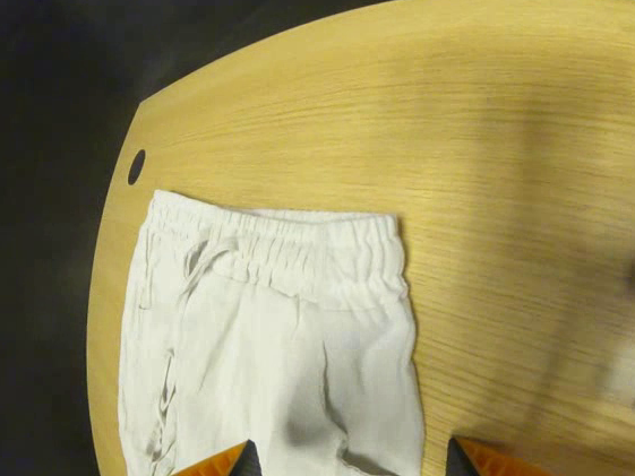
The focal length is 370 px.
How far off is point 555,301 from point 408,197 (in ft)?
0.28

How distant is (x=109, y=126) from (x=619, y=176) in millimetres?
699

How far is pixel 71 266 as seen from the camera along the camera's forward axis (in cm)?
53.9

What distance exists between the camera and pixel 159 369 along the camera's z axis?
284 mm

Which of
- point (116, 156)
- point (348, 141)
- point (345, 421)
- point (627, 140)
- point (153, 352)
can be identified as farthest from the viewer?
point (116, 156)

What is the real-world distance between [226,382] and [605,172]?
0.791 feet

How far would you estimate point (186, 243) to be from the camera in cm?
29.3

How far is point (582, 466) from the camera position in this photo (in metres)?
0.08

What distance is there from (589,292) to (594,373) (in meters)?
0.04

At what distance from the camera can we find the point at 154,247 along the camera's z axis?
0.34 m

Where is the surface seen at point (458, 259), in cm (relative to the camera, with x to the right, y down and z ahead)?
(6.0, 0.9, 14.5)

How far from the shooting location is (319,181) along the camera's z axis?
213 mm

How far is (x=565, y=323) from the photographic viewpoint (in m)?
0.11

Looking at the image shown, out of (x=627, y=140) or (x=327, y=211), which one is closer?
(x=627, y=140)

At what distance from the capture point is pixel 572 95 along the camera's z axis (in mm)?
122

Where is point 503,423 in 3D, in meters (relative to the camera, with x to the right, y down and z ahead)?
(0.074, 0.082, 0.113)

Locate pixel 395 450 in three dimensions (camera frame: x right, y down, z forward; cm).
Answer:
(3.5, 10.9, 13.5)

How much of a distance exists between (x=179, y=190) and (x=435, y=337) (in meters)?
0.30

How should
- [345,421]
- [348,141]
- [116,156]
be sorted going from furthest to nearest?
[116,156], [348,141], [345,421]

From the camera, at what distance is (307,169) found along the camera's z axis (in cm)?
22.3

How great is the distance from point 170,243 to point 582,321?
314 millimetres

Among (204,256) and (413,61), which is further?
(204,256)

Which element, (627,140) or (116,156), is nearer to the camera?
(627,140)
